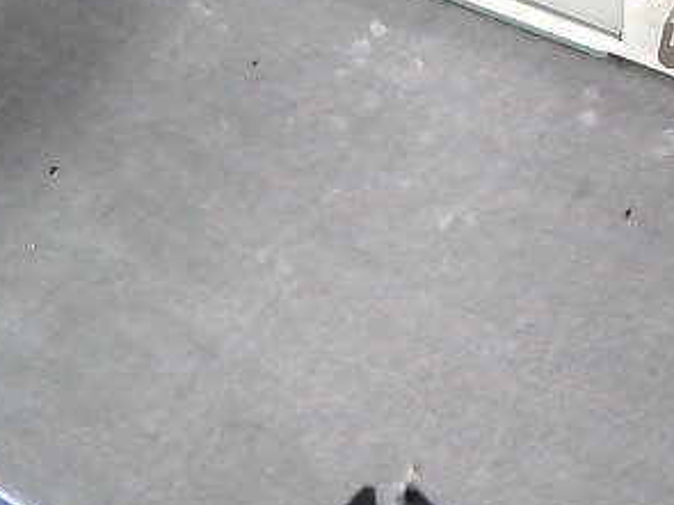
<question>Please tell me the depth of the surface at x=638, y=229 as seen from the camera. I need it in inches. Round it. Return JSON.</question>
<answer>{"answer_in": 19}</answer>
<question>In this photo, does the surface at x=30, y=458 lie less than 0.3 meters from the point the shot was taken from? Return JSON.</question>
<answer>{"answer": false}</answer>
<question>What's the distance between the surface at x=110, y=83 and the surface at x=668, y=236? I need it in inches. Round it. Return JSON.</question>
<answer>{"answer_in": 12}</answer>
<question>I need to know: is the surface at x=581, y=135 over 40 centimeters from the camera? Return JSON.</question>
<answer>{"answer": true}</answer>
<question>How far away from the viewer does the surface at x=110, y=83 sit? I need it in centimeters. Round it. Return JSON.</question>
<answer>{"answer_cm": 58}</answer>
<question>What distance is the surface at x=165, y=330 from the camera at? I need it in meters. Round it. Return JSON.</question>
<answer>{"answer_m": 0.51}</answer>
